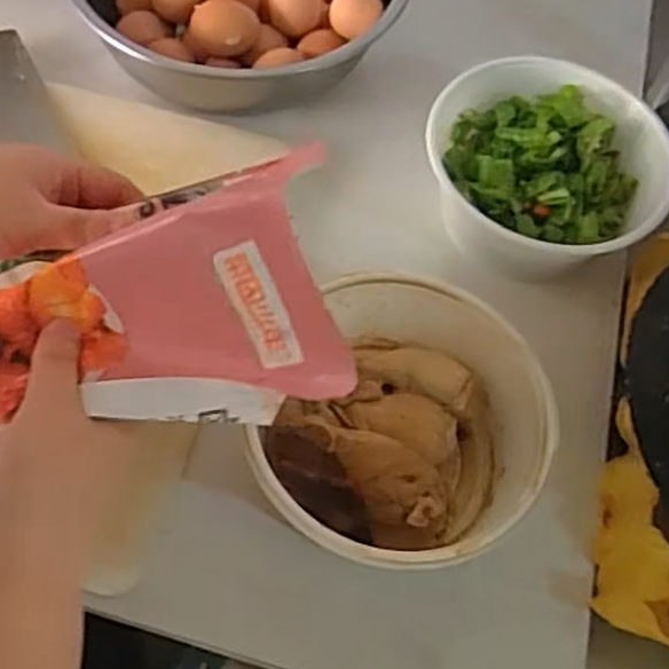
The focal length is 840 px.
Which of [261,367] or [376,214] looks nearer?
[261,367]

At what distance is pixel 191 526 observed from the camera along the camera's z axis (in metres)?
0.499

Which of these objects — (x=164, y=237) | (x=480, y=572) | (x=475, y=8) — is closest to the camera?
(x=164, y=237)

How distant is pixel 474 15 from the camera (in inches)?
27.37

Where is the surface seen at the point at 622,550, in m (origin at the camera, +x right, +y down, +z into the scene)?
(0.170, 0.128, 0.514)

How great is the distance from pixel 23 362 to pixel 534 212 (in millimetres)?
341

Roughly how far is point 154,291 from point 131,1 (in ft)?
1.222

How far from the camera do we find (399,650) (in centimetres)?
48.8

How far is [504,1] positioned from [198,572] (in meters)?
0.515

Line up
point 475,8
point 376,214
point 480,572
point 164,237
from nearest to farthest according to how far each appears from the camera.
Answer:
point 164,237, point 480,572, point 376,214, point 475,8

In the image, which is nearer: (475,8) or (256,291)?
(256,291)

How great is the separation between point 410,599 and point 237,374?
0.214 metres

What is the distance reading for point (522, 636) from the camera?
49.6 cm

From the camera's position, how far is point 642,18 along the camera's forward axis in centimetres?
68.3

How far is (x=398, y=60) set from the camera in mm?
679

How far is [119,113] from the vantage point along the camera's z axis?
24.17 inches

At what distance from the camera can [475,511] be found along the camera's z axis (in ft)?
1.696

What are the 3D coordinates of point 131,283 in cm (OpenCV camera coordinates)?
(-9.0, -2.2, 36.6)

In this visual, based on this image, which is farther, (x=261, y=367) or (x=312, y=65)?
(x=312, y=65)

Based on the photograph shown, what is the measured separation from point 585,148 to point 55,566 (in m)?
0.418

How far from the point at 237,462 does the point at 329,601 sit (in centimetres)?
9.8

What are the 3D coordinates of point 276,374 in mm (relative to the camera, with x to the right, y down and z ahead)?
(-26, 17, 371)

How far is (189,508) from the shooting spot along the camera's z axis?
50.3cm
